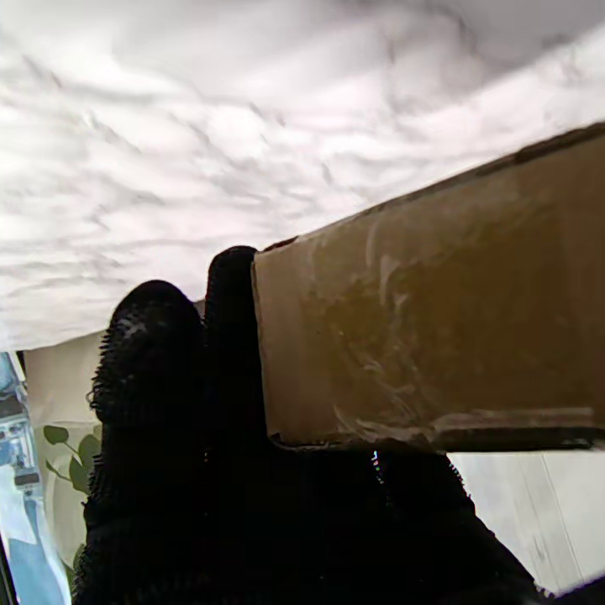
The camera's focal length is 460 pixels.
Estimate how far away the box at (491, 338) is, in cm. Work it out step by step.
Real size: about 4.3 cm
Endpoints: (469, 171), (507, 451)
Apparent size = sqrt((507 - 469)^2 + (451 - 171)^2) = 283 px
Depth = focal length * real size / apparent size = 460 * 4.3 / 283 = 7.0 cm
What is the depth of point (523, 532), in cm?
57.1
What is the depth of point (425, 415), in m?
0.075
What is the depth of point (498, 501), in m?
0.579
